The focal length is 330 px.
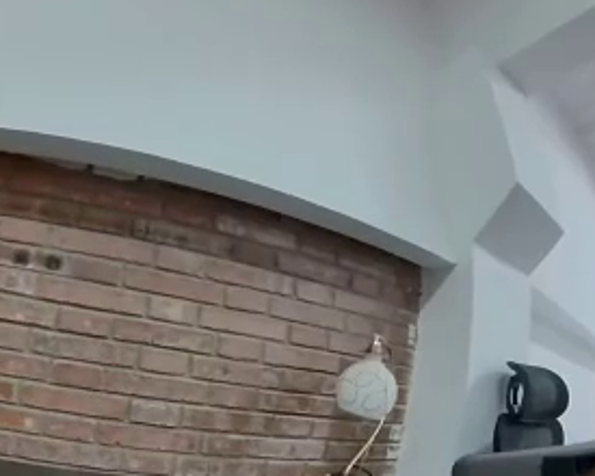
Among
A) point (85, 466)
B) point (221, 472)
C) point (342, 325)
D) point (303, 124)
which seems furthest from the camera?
point (342, 325)

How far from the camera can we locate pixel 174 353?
64.5 cm

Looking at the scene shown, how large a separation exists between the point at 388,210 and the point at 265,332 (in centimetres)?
45.2

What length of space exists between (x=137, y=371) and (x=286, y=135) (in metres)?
0.638

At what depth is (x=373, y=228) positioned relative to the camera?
88.1cm

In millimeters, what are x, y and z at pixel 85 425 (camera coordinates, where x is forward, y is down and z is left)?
(494, 377, 418)

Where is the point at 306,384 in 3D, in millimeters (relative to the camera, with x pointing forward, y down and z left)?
(810, 369, -38)

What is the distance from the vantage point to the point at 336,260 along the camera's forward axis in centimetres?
96.4

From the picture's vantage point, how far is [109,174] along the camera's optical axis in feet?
2.233

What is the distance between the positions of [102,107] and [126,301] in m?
0.414

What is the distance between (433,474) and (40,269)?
117.2 centimetres

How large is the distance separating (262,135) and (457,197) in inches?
26.88

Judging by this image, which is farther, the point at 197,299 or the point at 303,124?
the point at 303,124

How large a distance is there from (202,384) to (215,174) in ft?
1.519

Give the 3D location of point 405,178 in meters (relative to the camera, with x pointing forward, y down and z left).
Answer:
(1.002, -0.171, -0.307)

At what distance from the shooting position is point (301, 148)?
2.678 ft

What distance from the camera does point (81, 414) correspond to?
496mm

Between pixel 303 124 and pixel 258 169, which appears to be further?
pixel 303 124

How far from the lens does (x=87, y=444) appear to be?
1.583ft

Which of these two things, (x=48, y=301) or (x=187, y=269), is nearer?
(x=48, y=301)

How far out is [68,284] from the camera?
1.847 ft

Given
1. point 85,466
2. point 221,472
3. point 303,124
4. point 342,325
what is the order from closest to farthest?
1. point 85,466
2. point 221,472
3. point 303,124
4. point 342,325

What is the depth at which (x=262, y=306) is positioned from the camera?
0.798 metres
